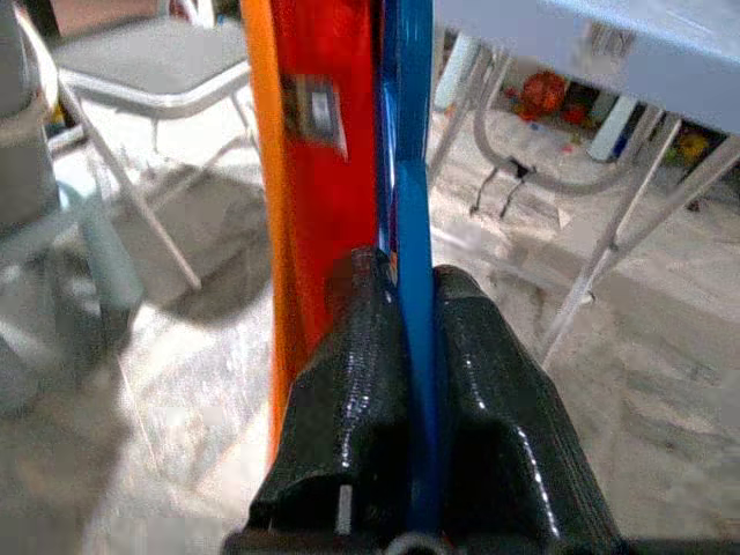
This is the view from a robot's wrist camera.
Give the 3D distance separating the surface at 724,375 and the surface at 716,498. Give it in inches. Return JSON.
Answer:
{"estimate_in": 14.0}
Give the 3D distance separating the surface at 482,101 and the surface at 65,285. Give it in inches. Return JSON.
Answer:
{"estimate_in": 35.5}
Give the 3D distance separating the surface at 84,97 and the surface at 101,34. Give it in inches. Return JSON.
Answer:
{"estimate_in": 8.3}
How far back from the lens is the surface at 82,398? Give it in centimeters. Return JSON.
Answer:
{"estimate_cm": 81.9}
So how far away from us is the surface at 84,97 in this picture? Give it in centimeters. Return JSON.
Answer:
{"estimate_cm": 81.9}
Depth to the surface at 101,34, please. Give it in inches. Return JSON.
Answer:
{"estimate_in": 36.9}
